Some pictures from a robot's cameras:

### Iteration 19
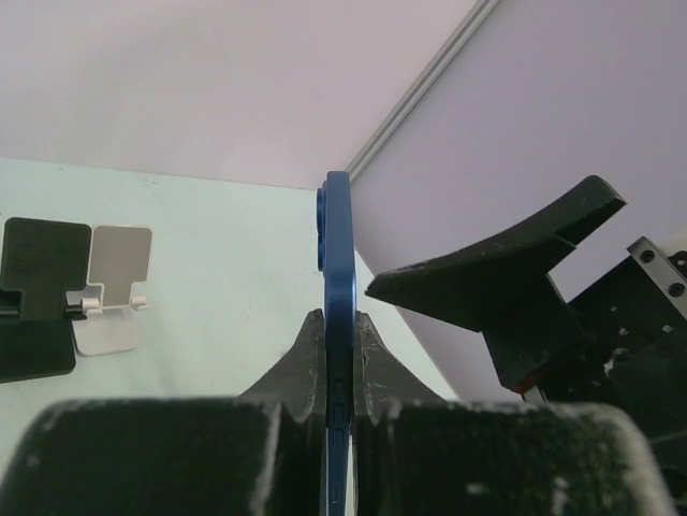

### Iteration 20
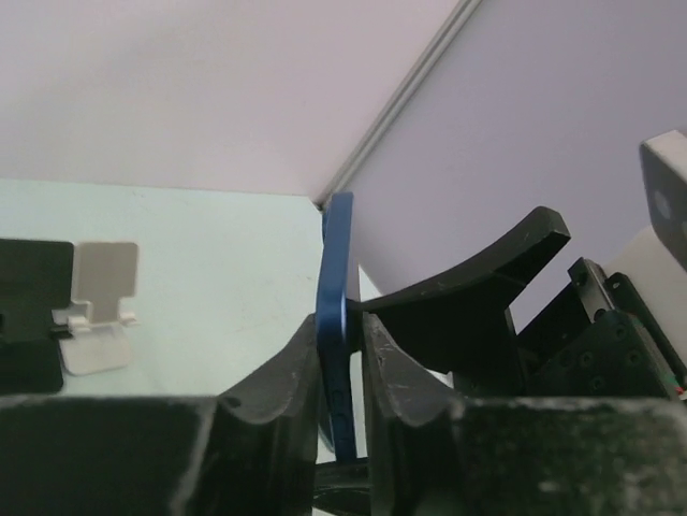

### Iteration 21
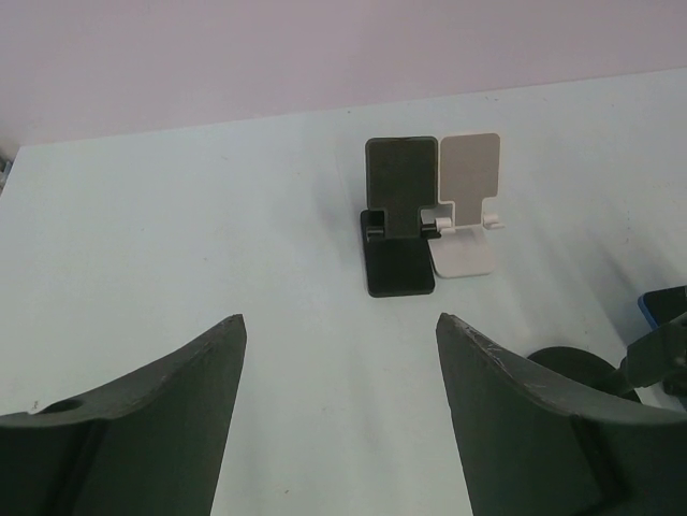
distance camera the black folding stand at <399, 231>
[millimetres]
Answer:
It's 407mm away.
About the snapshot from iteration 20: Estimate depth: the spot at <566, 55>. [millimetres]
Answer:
Its depth is about 722mm.
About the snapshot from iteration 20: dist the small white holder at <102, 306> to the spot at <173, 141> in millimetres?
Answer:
That's roughly 325mm.
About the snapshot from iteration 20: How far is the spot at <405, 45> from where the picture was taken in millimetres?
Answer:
Maybe 801mm.
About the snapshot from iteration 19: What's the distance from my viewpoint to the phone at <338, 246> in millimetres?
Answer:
115mm, roughly.
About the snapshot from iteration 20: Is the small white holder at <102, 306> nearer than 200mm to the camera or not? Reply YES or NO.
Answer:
NO
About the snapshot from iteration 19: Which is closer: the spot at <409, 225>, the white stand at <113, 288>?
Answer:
I'd say the white stand at <113, 288>.
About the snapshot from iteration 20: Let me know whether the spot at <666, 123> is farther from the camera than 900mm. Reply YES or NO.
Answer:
NO
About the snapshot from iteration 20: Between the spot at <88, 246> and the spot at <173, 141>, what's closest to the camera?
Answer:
The spot at <88, 246> is the nearer one.
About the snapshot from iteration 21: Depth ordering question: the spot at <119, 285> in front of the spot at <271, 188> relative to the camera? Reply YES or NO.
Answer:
YES
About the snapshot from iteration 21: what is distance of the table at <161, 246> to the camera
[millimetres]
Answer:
Somewhere near 472mm.
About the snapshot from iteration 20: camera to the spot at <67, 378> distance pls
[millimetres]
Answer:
Looks like 435mm.
